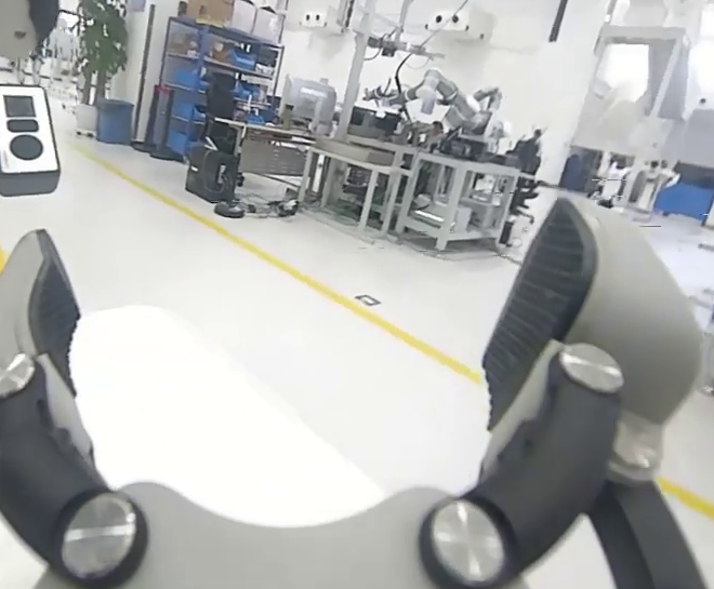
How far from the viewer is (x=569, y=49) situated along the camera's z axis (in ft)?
34.519

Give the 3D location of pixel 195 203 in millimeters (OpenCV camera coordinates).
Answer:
(-1401, -791, 3915)

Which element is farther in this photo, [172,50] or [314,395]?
[172,50]

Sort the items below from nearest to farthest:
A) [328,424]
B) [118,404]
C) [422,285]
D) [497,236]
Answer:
[118,404] < [328,424] < [422,285] < [497,236]

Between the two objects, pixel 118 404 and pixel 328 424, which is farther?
pixel 328 424

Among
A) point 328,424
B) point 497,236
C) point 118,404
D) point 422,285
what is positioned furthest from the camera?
point 497,236

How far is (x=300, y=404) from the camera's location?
181.5 cm

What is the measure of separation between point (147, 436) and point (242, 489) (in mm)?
108

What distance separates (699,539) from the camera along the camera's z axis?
1805mm

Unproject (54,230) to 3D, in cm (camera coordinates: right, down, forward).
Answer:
(-177.8, -36.8, 257.0)

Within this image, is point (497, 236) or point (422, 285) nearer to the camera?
point (422, 285)

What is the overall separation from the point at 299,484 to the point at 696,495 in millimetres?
1992

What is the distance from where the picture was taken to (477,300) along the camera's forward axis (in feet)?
11.411

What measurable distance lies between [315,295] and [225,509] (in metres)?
2.345

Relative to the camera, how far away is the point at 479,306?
337.0 centimetres

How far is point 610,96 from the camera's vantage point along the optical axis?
1069.3 centimetres

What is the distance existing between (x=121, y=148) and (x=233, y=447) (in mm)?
5862

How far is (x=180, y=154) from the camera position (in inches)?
210.11

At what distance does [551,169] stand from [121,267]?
34.990 feet

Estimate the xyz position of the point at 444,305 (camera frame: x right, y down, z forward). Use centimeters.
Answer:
(51.3, 2.7, 320.7)

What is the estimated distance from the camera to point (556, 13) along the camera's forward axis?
10289 millimetres

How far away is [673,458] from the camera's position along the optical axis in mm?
2210

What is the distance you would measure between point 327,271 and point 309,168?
183.7cm
